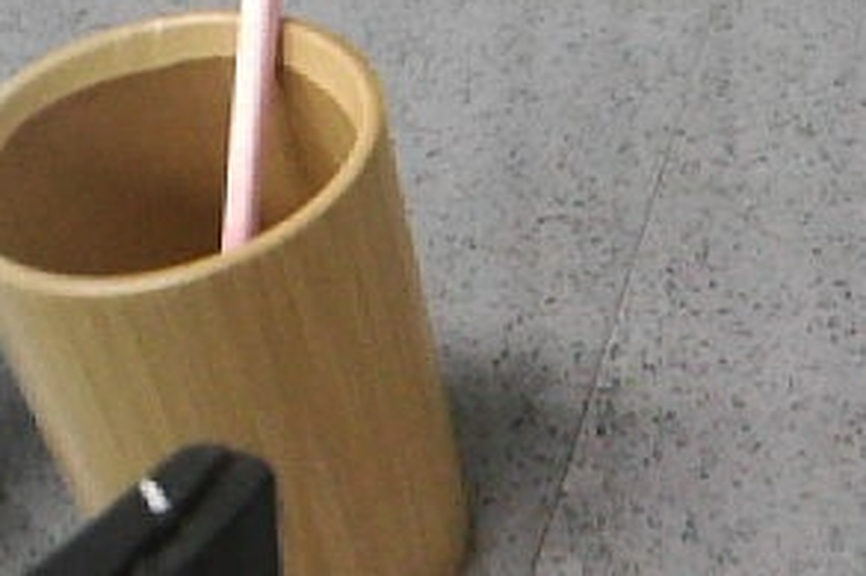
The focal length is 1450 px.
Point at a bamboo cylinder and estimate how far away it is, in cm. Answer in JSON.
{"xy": [285, 350], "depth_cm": 26.6}
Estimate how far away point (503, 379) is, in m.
0.397
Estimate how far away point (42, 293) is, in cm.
24.9
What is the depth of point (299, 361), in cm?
27.0
